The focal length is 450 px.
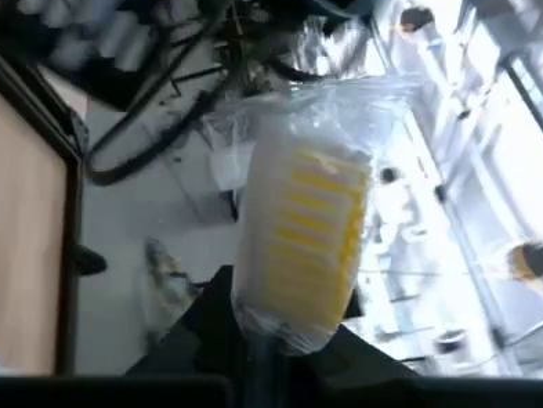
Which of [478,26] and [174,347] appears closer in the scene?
[174,347]

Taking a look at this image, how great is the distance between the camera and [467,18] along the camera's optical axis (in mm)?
3953

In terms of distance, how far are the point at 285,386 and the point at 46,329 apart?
51.2 cm

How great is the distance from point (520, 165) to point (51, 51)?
4.172 metres

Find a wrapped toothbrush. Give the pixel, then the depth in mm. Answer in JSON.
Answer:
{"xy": [304, 227], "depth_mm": 75}

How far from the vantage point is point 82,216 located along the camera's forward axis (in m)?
0.606

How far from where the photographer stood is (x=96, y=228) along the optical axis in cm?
254.7

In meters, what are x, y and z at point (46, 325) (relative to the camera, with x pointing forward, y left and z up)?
(0.496, 0.265, -0.144)

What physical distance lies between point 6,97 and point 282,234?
551mm

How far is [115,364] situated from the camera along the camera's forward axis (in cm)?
243.8

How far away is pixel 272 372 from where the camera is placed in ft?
0.253

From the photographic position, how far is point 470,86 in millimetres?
4082

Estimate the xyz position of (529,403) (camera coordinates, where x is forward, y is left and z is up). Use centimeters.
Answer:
(3.8, -2.0, -1.6)

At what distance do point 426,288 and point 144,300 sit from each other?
2.645 meters

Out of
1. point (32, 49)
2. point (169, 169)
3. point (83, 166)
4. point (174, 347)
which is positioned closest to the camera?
point (174, 347)

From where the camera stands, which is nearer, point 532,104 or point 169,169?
point 532,104

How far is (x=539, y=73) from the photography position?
3652 millimetres

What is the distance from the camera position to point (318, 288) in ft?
0.245
